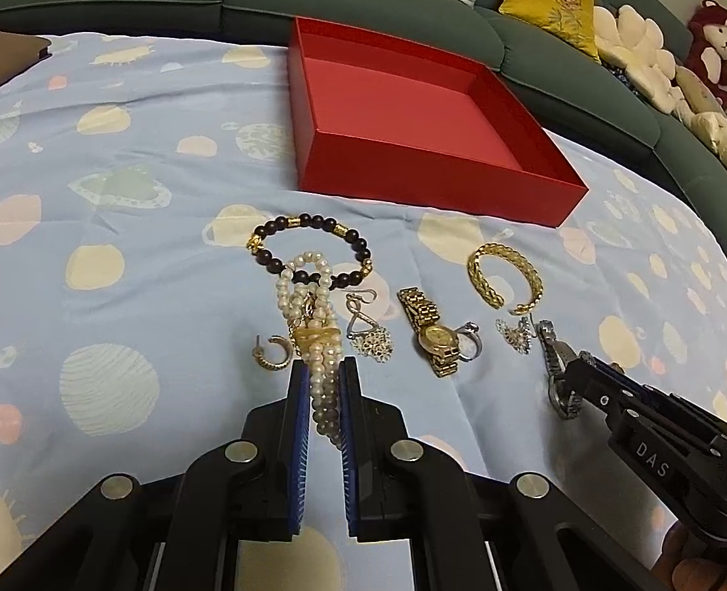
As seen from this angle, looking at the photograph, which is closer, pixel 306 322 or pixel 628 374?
pixel 306 322

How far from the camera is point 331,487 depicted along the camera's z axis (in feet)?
0.537

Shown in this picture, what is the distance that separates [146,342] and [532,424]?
0.692 ft

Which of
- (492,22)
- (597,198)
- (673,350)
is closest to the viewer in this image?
(673,350)

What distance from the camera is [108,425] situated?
0.469 feet

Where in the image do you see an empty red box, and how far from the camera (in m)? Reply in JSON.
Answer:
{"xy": [409, 128], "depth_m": 0.361}

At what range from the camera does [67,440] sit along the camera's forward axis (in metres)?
0.131

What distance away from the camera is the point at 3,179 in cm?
18.7

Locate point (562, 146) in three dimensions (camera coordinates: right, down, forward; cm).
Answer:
(27.3, -19.5, 47.4)

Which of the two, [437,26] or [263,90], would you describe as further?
[437,26]

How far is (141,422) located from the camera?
15.0 centimetres

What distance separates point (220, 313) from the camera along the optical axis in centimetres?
19.4

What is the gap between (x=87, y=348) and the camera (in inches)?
6.21

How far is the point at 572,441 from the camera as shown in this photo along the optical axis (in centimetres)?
21.5

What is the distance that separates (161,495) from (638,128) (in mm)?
1458

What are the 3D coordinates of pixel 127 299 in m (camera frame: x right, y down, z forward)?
(-0.118, 0.003, 0.179)

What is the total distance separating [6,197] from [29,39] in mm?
279

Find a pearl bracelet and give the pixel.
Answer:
(313, 318)

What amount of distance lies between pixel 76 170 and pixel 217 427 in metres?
0.196
